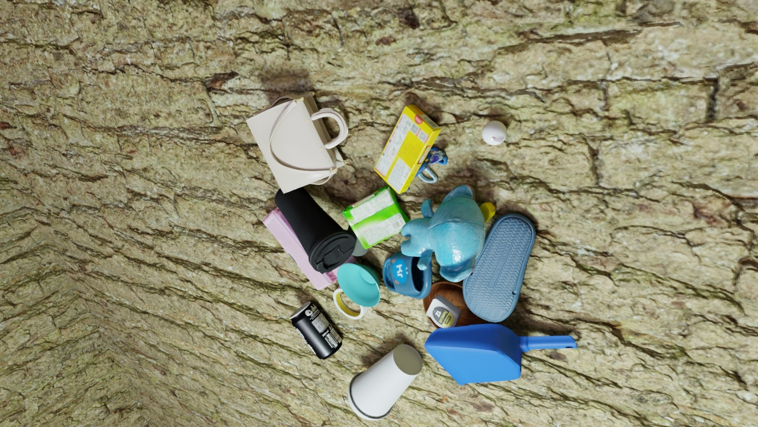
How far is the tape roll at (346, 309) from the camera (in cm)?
136.6
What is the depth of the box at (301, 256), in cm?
132.3
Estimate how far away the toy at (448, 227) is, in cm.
100.4
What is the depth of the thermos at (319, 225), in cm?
118.1
